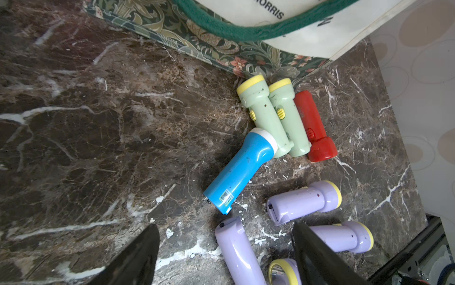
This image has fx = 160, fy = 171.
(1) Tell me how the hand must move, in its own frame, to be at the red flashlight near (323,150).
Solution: The TCP reaches the red flashlight near (323,150) after a tool-frame translation of 16.7 centimetres to the right, 4.6 centimetres down and 17.4 centimetres forward.
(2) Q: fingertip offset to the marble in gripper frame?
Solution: 12.2 centimetres to the left, 2.0 centimetres up and 12.3 centimetres forward in the hand's frame.
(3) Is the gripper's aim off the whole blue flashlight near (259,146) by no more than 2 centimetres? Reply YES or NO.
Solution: NO
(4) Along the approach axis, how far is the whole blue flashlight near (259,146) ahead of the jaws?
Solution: About 12.7 centimetres, forward only.
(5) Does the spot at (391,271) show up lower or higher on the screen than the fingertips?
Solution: In the photo, the spot at (391,271) appears lower than the fingertips.
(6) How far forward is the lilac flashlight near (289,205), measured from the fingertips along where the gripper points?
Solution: Looks like 10.2 centimetres.
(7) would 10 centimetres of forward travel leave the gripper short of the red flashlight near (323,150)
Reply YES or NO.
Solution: YES
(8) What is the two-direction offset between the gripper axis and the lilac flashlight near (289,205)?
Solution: To center the lilac flashlight near (289,205) on the tool axis, the gripper moves 9.2 centimetres to the right and 8.9 centimetres down.
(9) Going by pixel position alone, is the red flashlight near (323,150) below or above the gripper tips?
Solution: The red flashlight near (323,150) appears above the gripper tips in the photo.
